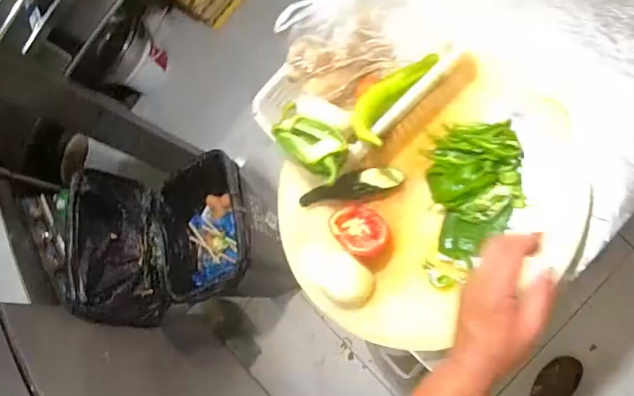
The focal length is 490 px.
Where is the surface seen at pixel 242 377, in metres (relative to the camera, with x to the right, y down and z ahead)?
(-0.241, 0.499, 1.359)

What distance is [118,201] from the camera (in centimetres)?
131.2

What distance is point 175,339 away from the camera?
1.290 m

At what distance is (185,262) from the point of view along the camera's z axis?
140.2cm

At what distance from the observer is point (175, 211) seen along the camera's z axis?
147.5 cm

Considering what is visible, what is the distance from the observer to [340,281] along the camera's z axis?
24.58 inches

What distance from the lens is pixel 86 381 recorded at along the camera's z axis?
94.5 cm

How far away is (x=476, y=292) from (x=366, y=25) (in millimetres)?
359

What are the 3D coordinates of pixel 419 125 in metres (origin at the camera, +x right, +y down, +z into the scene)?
(0.133, -0.099, 0.648)

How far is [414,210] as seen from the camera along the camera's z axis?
616 mm

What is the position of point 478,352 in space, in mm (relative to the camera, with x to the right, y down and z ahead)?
(132, 129, 378)

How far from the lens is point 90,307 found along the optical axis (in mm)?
1081

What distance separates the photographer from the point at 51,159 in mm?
2009
